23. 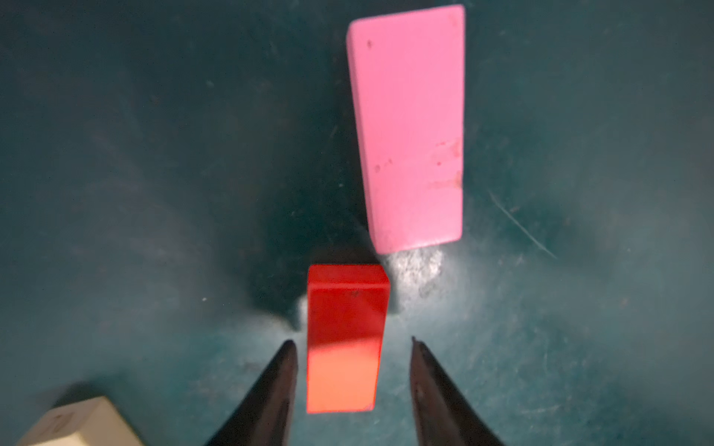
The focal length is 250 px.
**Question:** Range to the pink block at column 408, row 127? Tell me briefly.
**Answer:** Somewhere near 6.5 centimeters.

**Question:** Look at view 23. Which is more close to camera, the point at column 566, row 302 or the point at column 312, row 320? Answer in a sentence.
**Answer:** The point at column 312, row 320 is nearer.

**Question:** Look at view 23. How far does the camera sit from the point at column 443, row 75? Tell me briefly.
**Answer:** 6.2 centimeters.

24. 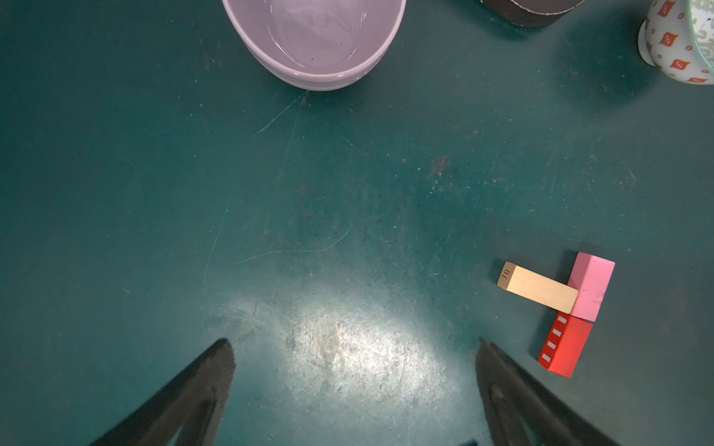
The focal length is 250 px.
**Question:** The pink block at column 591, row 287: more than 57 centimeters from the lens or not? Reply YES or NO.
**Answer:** NO

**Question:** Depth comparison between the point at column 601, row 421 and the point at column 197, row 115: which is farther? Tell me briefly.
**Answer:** Looks like the point at column 601, row 421.

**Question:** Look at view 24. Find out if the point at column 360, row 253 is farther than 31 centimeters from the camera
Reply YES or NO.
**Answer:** NO

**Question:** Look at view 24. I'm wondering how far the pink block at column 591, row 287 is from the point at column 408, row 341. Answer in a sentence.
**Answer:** They're about 18.5 centimeters apart.

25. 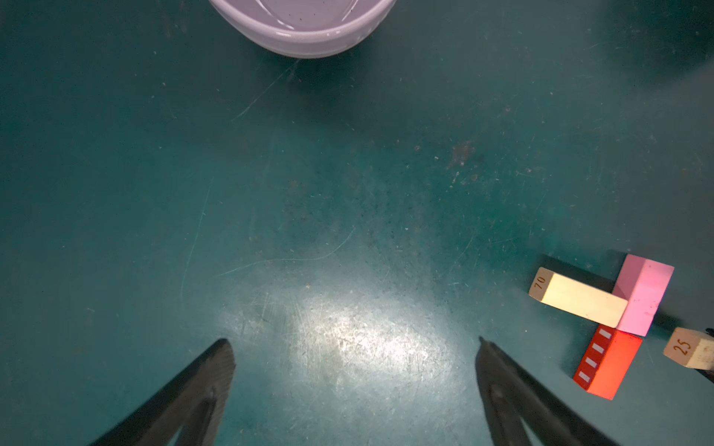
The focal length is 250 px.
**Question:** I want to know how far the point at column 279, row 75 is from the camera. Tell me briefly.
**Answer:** Close to 17.0 centimeters.

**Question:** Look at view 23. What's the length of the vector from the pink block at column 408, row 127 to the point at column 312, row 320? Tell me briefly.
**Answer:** Close to 6.3 centimeters.

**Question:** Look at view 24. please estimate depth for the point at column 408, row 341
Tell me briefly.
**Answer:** Estimated at 24.3 centimeters.

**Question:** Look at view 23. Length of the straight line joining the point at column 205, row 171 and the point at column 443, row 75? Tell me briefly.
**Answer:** Just about 7.3 centimeters.

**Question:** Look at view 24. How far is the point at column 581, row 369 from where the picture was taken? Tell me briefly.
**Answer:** 26.5 centimeters, roughly.

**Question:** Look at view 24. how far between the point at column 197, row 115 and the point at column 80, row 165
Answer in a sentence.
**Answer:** It's about 10.0 centimeters.

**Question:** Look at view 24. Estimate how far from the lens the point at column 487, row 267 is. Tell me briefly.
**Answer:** Approximately 24.5 centimeters.

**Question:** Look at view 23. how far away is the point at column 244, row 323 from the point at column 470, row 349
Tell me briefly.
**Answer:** 9.7 centimeters or so.

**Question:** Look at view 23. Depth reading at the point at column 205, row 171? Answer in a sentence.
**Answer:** It's roughly 7.8 centimeters from the lens.

